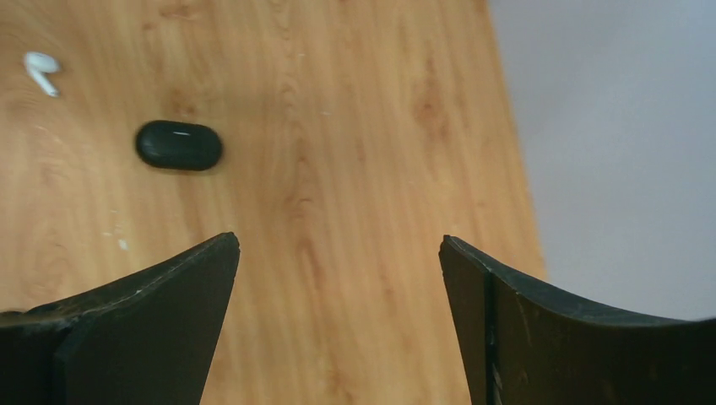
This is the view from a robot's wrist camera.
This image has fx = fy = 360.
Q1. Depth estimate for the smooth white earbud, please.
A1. 26.5 cm

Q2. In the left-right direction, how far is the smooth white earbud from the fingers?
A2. Left by 22.6 cm

